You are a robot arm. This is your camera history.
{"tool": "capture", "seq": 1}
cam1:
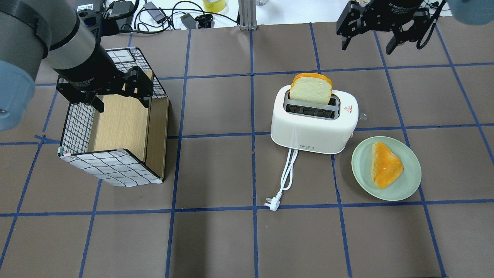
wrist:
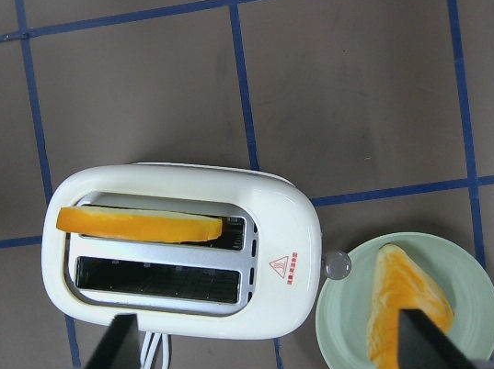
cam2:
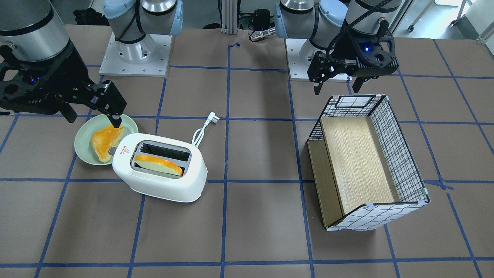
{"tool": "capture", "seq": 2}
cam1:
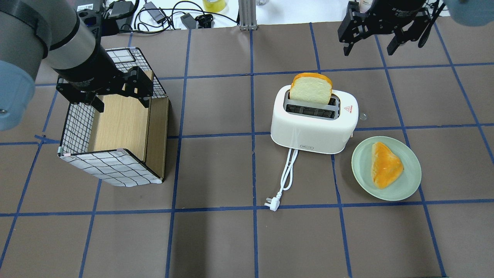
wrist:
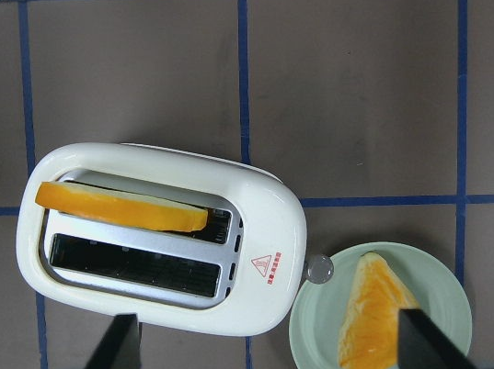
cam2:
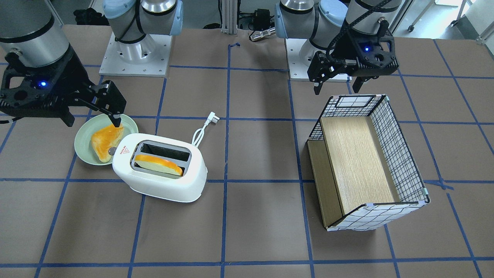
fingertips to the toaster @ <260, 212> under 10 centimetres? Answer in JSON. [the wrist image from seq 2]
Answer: {"value": false}
